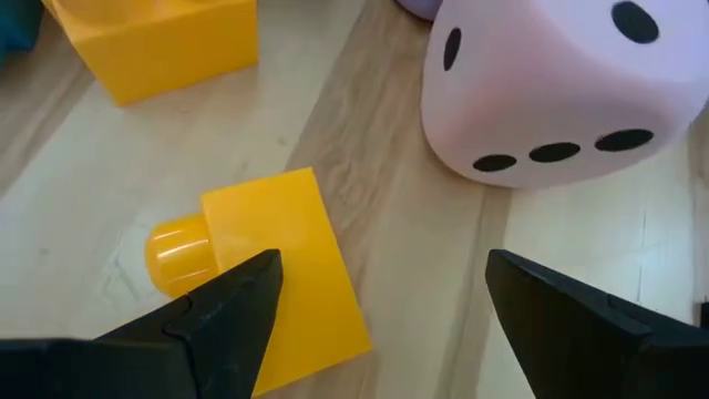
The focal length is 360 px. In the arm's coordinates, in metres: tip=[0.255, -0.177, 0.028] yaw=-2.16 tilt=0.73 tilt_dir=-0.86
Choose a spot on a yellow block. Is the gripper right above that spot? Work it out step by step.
Yellow block: pixel (301, 279)
Going straight down, the gripper lands at: (358, 282)
Error right in the picture ~ -0.025 m
Error up in the picture ~ -0.004 m
Picture right, in the arm's axes = (cos(yaw), sin(yaw)) = (cos(-2.16), sin(-2.16)) = (-0.556, -0.831)
Picture up, in the arm's axes = (-sin(yaw), cos(yaw)) = (0.831, -0.556)
Move = error right * picture right + error up * picture up = -0.025 * (-0.556, -0.831) + (-0.004) * (0.831, -0.556) = (0.011, 0.023) m
Target = tip + move = (0.255, -0.177) + (0.011, 0.023) = (0.266, -0.154) m
Length of the move = sqrt(0.011**2 + 0.023**2) = 0.025 m
Lined up (within 0.02 m)? 0.025 >= 0.02, so no
